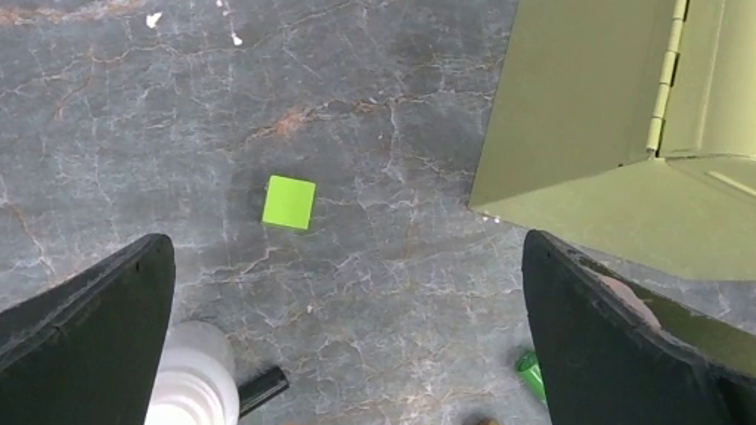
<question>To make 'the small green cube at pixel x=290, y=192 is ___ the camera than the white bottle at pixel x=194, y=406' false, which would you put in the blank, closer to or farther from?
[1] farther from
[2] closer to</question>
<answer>[2]</answer>
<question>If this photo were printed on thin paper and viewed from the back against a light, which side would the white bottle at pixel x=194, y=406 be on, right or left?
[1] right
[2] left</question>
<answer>[1]</answer>
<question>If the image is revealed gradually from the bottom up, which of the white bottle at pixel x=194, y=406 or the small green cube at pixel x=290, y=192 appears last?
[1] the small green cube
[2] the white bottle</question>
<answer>[1]</answer>
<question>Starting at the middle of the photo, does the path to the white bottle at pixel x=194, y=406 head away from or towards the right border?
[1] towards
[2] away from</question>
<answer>[2]</answer>
